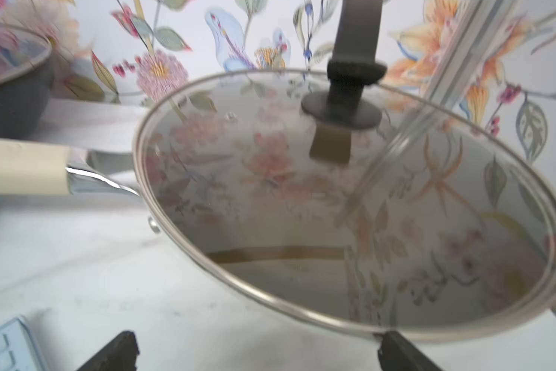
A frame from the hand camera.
Operator: What horizontal-and-vertical displacement aligns the gripper with the handle located at (17, 170) (millimetres)? Format: JSON Use signs: + is right and down.
Robot: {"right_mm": -134, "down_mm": -42}
Operator: How far ahead of the fingertips is the handle located at (17, 170), measured along the gripper's pointing direction (millimetres)? Format: JSON
Robot: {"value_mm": 68}
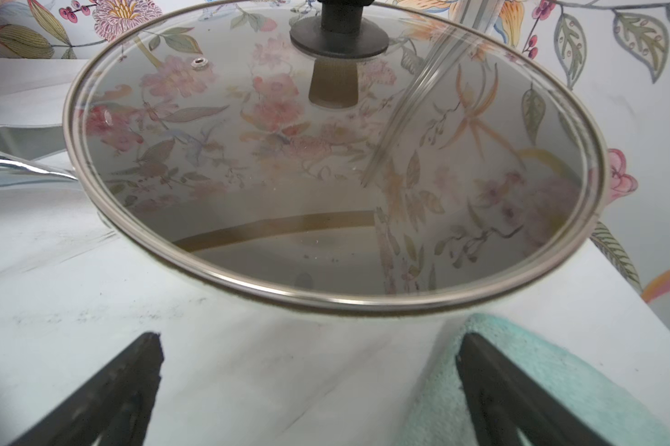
Operator: What horizontal-and-vertical displacement aligns the gripper with the pale mint-green cloth located at (435, 437) (millimetres)? Format: JSON Count right and down as positive.
Robot: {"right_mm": 59, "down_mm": 79}
Operator: How far ahead of the fingertips is the pale mint-green cloth located at (435, 437), measured along the gripper's pointing direction (millimetres)? Format: JSON
Robot: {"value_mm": 16}
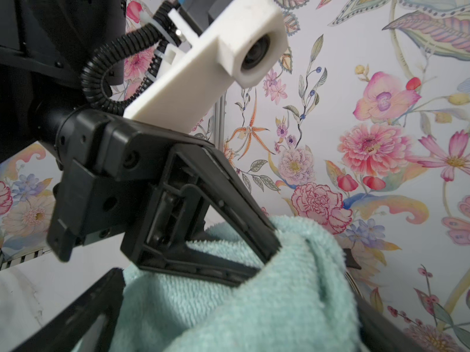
Operator: What horizontal-and-vertical displacement aligns the gripper with the pale mint-green cloth located at (195, 316) (millimetres)? Format: JSON Count right and down as positive.
Robot: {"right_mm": -11, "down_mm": 10}
